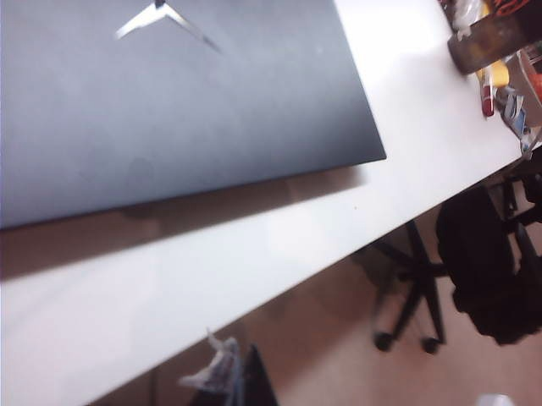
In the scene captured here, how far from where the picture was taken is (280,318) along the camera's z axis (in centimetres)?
122.8

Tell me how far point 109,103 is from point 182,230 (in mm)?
67

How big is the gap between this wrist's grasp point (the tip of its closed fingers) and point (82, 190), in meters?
0.089

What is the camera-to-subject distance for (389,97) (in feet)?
1.347

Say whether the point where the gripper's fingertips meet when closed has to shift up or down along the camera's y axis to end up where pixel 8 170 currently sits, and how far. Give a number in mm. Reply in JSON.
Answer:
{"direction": "up", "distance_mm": 49}

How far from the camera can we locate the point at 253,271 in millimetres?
215

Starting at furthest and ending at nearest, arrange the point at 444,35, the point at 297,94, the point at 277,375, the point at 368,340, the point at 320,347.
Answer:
the point at 368,340 > the point at 320,347 > the point at 277,375 > the point at 444,35 > the point at 297,94

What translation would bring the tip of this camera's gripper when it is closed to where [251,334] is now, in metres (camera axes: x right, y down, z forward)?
(-0.071, 0.347, 1.038)

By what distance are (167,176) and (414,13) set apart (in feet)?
1.718

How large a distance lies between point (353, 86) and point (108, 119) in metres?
0.206

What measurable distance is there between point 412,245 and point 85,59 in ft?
5.780

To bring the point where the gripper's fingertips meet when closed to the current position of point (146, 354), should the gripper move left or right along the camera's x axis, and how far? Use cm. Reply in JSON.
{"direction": "left", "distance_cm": 4.6}

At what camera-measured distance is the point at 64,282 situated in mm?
149

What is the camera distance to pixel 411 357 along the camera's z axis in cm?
163.6

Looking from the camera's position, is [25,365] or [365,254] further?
[365,254]

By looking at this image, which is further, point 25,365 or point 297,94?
point 297,94

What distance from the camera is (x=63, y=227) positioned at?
15.4 cm

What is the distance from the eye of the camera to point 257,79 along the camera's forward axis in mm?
226

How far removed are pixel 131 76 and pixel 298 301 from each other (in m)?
1.204

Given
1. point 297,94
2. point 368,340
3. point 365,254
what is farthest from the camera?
point 365,254

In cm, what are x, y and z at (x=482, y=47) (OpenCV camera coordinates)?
(32.0, -24.6, 60.6)

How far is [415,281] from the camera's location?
165.4 centimetres

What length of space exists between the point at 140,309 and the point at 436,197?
1.150ft

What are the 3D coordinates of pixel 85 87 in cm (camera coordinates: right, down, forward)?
(-7.7, -4.7, 15.5)

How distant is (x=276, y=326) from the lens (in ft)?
3.956

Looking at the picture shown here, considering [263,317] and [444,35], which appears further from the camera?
[263,317]

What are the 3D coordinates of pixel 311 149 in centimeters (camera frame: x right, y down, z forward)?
(2.1, -3.5, 24.3)
